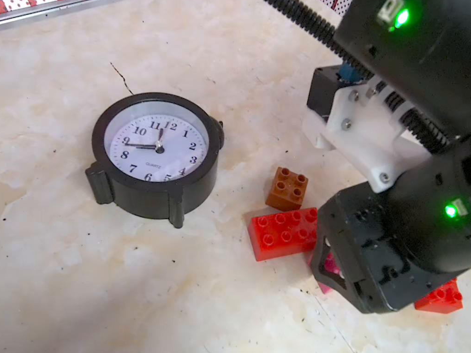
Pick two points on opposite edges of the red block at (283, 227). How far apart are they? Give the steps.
Physical size: about 3.4 cm
Edge pixels: (281, 213), (289, 254)
Size in the image = sqrt((289 - 281)^2 + (254 - 213)^2) = 42 px
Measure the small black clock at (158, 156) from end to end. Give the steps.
Physical size: about 10.4 cm
Edge pixels: (92, 135), (215, 174)
Size in the image = sqrt((215 - 92)^2 + (174 - 135)^2) = 129 px
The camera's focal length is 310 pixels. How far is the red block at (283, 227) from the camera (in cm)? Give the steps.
Depth = focal length * physical size / size in the image = 310 * 3.4 / 42 = 25.1 cm
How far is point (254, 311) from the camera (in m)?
0.249
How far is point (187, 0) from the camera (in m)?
0.441
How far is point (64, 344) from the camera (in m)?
0.215
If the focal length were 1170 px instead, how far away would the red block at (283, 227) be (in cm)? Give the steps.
Depth = focal length * physical size / size in the image = 1170 * 3.4 / 42 = 94.7 cm
